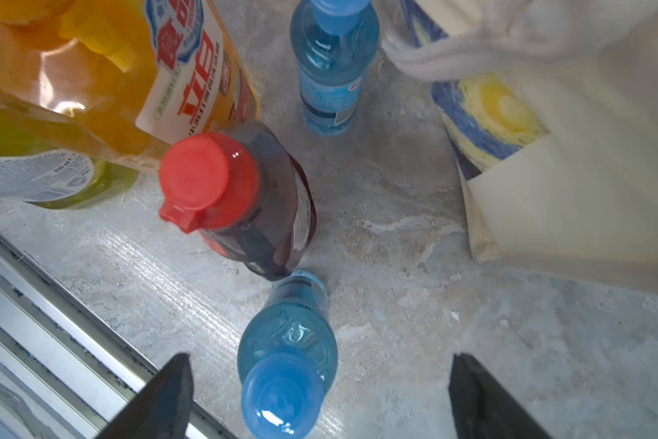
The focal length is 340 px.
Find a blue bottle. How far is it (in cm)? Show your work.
Location: (287, 338)
Edge pixels: (237, 362), (337, 353)
Span in pixels = √((337 − 237)² + (362 − 353)²) = 100 px
Actual span ≈ 4.7 cm
Distance from the camera = focal length × actual span ÷ span in pixels = 340 × 4.7 ÷ 100 = 16.0 cm
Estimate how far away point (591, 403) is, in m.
0.293
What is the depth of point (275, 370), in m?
0.132
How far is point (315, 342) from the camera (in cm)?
15.9
